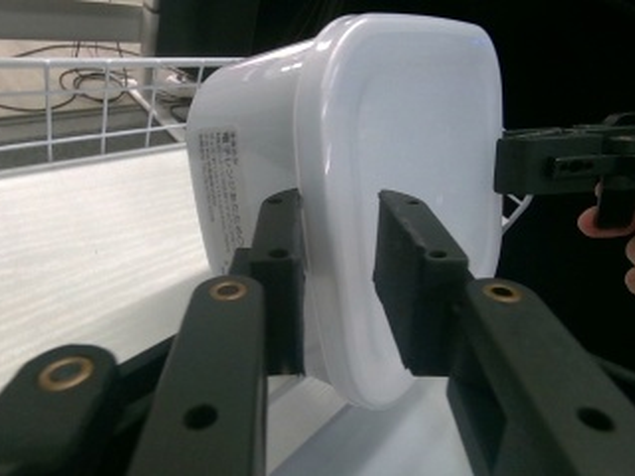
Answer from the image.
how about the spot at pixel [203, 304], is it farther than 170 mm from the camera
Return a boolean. False
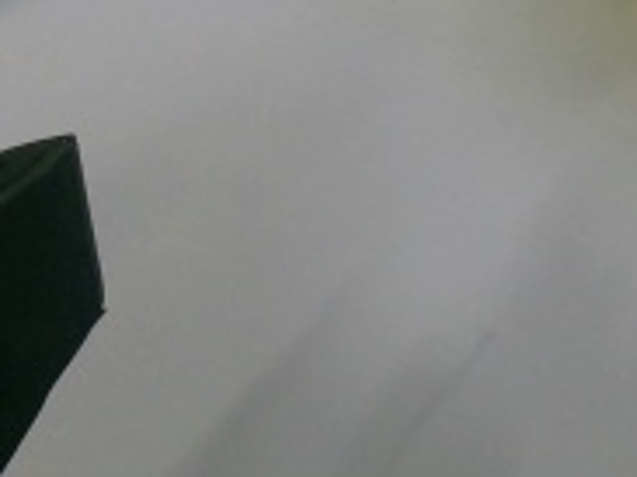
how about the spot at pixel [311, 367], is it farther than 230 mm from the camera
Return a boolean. False
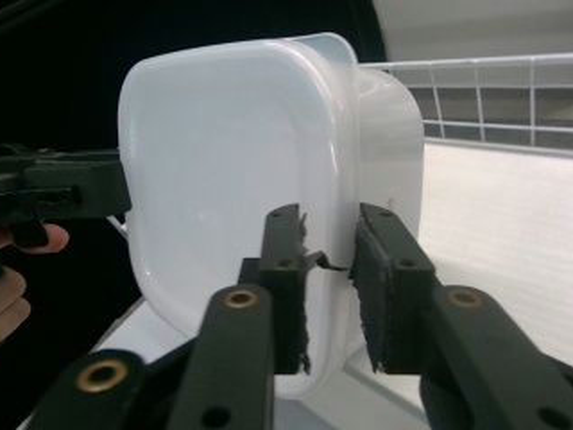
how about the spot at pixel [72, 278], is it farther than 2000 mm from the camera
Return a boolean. False
